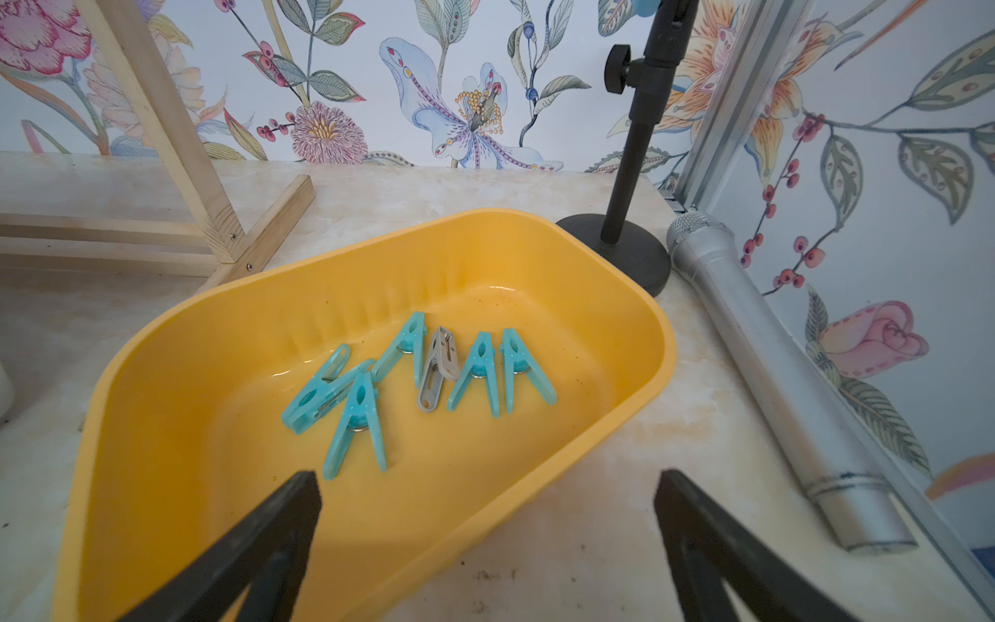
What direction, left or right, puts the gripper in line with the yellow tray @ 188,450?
left
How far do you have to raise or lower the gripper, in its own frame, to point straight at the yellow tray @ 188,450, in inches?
2.0 in down
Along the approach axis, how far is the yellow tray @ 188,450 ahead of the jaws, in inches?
about 2.2 in
